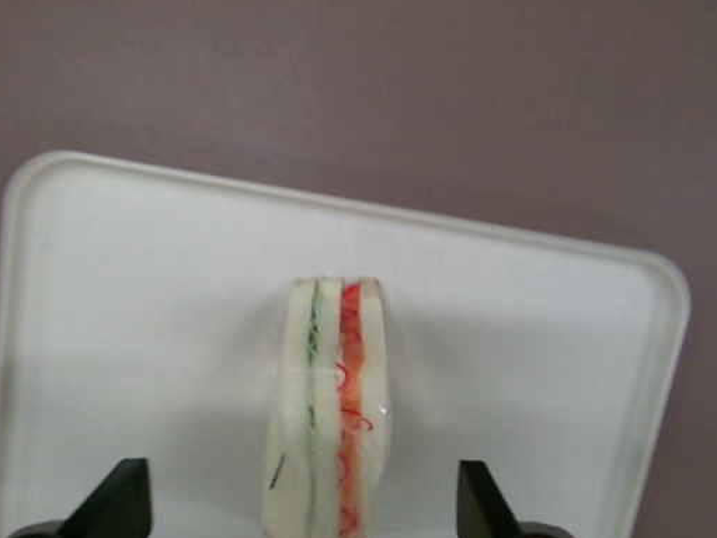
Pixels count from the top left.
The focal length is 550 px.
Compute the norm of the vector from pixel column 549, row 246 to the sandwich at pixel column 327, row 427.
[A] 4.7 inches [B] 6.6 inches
[B]
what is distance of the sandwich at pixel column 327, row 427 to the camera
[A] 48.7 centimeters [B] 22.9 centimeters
[B]
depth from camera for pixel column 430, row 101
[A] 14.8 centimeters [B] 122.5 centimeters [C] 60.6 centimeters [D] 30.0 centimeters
[D]
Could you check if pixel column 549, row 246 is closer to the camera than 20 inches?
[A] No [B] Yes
[B]
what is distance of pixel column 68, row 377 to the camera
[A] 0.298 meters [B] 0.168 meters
[A]
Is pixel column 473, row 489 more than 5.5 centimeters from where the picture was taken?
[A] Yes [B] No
[A]
